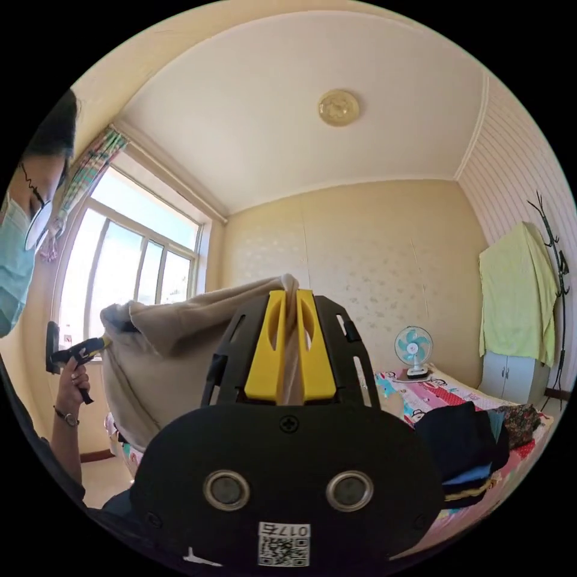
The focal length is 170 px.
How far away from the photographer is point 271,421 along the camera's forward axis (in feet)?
0.148

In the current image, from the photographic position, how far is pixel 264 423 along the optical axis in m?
0.045

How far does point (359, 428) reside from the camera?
41 millimetres

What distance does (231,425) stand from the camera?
4.3cm

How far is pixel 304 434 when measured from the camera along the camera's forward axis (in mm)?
42

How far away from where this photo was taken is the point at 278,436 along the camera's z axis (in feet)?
0.136

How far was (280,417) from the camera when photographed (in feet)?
0.153

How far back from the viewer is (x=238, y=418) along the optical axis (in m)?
0.045
